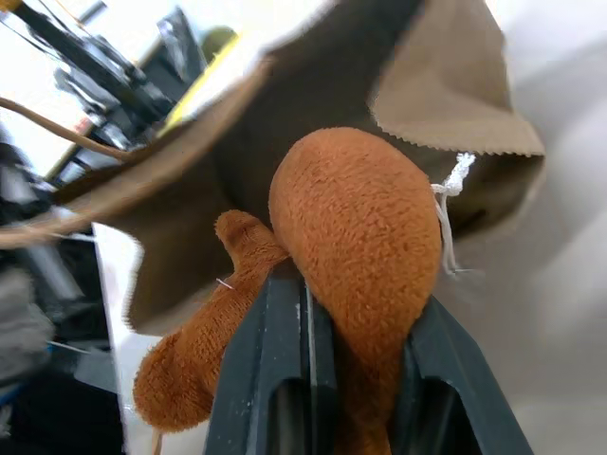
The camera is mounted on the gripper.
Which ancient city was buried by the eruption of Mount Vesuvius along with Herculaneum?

Pompeii

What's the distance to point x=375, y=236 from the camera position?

0.061 m

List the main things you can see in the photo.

A brown plush toy, dark gripper fingers, a brown paper bag, a white surface and some blurry equipment in the background.

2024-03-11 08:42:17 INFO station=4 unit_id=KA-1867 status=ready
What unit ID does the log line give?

KA-1867

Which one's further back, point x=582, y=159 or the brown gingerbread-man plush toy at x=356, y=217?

Point x=582, y=159

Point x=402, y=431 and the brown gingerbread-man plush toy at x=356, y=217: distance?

0.037 m

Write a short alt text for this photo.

A gripper holds a soft, fuzzy brown toy in front of an open paper bag.

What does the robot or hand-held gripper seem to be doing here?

Moving a plush toy at a paper bag

